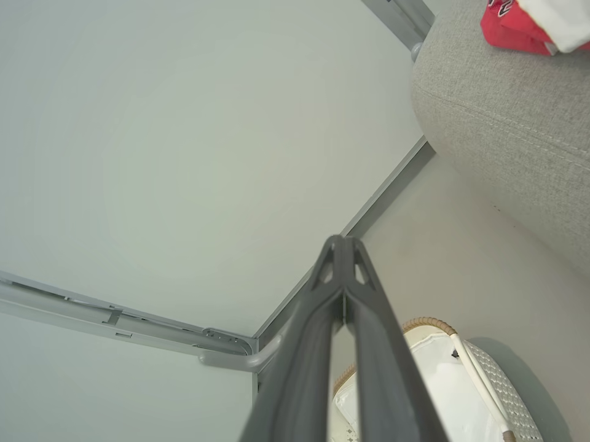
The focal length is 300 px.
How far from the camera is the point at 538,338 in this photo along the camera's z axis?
16.00 inches

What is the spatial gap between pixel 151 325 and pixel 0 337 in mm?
350

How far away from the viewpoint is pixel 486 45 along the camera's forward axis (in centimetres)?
26.0

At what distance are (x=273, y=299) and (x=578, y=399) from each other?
824 millimetres

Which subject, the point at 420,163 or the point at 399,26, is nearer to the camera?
the point at 399,26

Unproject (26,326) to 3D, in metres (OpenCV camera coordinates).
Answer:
(-0.625, 0.247, 0.740)

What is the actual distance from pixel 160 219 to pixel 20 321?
389 mm

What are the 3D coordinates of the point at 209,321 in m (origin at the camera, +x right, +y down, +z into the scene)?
(-0.288, 0.341, 1.050)

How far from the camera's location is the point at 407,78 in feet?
2.246

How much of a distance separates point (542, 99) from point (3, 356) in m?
0.995

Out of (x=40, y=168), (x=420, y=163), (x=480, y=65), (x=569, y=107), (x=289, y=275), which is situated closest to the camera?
(x=569, y=107)

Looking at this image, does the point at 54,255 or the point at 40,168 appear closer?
the point at 40,168

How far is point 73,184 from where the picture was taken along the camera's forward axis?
739 millimetres

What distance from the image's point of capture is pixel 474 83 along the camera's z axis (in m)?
0.267

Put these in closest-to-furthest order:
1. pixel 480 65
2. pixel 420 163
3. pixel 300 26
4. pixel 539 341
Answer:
pixel 480 65
pixel 539 341
pixel 300 26
pixel 420 163

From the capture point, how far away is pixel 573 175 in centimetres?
17.6

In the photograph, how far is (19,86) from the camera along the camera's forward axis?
0.616 m

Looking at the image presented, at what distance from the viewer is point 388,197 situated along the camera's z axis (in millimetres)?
904

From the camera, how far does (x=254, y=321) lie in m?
1.075

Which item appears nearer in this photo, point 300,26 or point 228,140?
point 300,26

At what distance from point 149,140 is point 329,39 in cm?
43.9

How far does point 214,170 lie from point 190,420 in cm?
63.9

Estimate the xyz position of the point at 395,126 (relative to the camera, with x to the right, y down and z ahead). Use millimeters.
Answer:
(248, -236, 741)
